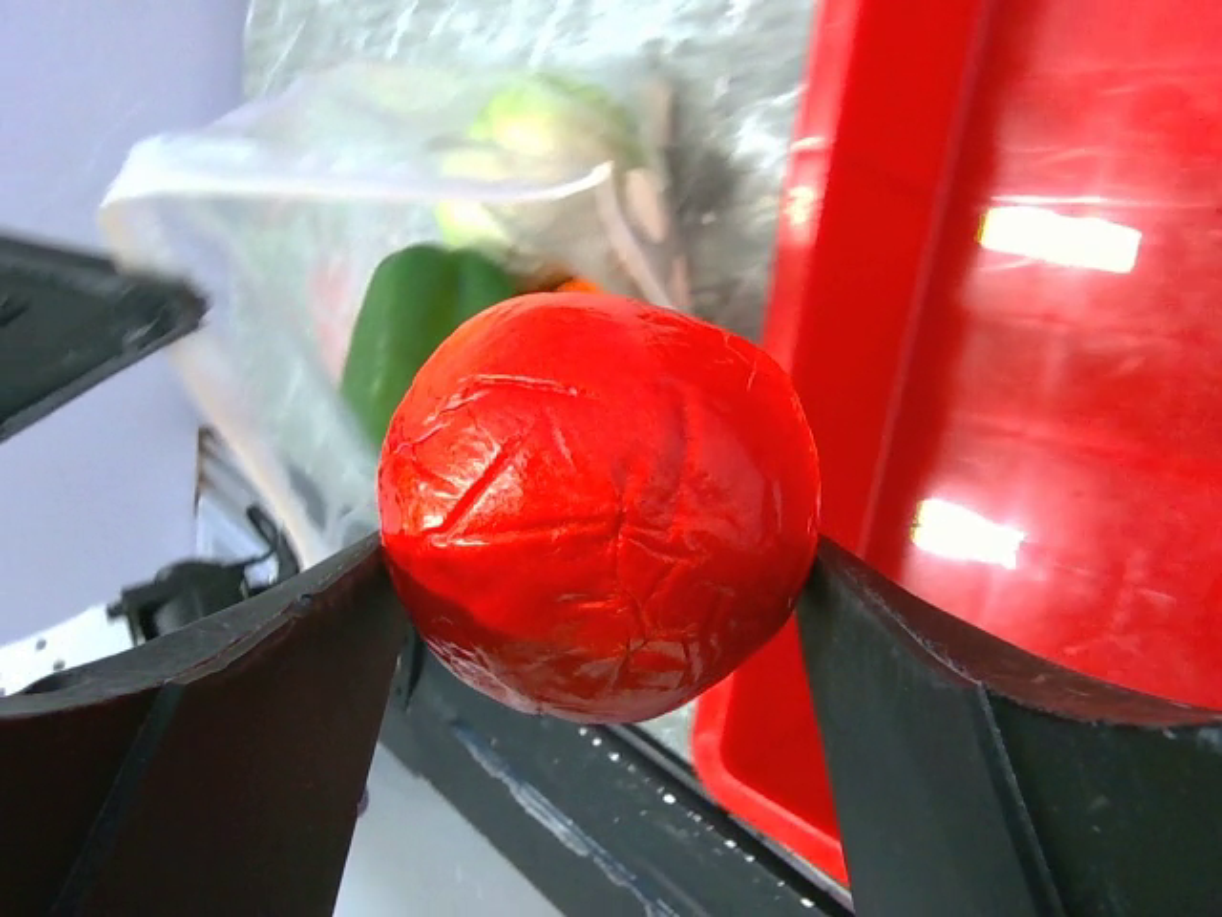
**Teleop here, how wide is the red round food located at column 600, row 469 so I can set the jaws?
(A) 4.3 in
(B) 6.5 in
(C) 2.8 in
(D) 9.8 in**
(C) 2.8 in

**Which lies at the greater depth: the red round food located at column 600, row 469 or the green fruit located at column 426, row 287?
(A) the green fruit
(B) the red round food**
(A) the green fruit

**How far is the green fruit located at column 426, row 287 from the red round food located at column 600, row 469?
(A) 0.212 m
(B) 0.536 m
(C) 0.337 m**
(A) 0.212 m

